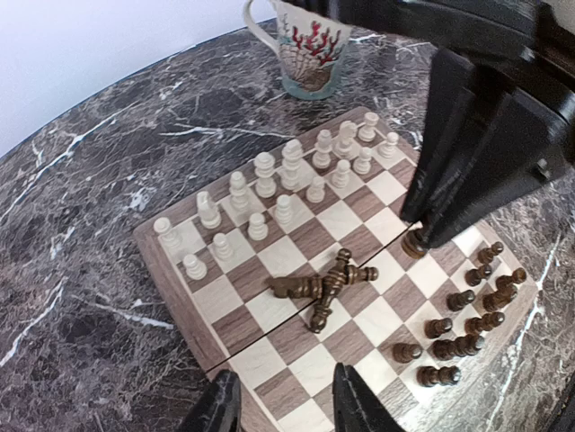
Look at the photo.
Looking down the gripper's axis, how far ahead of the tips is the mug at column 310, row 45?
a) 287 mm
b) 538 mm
a) 287 mm
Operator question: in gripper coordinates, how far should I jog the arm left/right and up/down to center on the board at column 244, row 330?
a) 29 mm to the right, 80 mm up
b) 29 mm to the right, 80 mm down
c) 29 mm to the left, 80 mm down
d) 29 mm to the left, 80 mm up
c) 29 mm to the left, 80 mm down
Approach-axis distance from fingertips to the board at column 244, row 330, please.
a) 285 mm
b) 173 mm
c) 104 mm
c) 104 mm
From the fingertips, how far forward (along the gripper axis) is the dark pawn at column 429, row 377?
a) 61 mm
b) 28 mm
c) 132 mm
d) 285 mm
a) 61 mm
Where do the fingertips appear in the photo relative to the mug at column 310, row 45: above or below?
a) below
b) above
a) below
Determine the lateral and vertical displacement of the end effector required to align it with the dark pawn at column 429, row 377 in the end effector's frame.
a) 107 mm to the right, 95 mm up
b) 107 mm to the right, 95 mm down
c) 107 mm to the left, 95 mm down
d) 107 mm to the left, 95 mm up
b) 107 mm to the right, 95 mm down
